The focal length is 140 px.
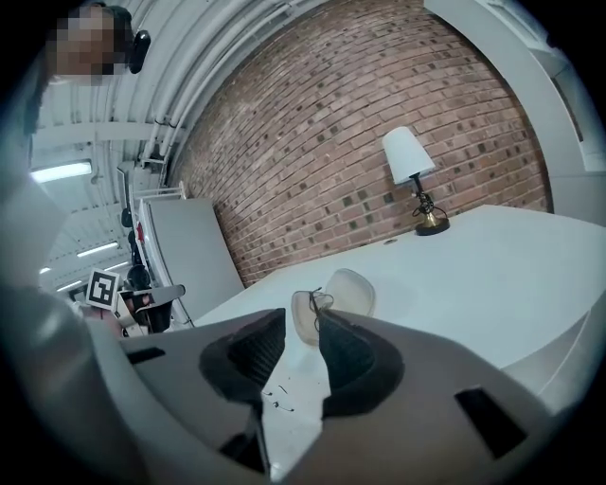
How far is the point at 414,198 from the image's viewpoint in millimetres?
512

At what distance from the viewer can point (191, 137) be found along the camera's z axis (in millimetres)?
1157

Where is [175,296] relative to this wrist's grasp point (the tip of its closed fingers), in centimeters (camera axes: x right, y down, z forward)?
(-25.1, 6.1, 11.6)

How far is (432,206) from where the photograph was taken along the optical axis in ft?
1.297

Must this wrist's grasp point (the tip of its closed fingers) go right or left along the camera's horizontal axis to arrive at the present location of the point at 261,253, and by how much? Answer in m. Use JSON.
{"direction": "left", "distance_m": 0.288}

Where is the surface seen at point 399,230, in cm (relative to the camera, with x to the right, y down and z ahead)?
(43.3, -4.2, 57.3)

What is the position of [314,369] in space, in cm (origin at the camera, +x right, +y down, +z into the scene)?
(1.6, 17.6, 15.4)

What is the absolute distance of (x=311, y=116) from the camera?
0.615 metres

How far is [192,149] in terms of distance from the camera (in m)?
1.177

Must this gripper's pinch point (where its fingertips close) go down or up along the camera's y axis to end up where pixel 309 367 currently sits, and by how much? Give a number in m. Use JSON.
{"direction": "down", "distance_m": 0.125}

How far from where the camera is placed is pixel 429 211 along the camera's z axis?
1.322 ft

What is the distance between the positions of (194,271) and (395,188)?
4.043 feet

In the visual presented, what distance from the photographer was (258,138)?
2.579 feet

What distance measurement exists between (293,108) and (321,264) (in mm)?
870

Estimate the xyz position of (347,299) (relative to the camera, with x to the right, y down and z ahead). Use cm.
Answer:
(7.5, 10.1, 22.7)

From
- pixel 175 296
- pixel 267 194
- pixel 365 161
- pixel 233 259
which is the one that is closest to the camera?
pixel 175 296

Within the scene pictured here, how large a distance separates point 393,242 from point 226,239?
121.7 cm

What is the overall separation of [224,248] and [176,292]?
912 millimetres

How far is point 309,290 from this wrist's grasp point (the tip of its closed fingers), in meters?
0.339

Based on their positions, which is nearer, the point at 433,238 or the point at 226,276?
the point at 433,238

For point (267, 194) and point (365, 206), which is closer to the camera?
point (365, 206)

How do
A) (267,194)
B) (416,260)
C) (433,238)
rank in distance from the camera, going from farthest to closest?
(267,194)
(433,238)
(416,260)

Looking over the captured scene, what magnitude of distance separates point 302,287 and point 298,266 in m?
0.322

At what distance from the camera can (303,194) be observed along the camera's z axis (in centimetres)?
74.8

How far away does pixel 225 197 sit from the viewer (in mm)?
1054

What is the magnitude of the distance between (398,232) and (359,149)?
0.419m

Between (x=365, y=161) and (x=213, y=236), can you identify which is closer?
(x=365, y=161)
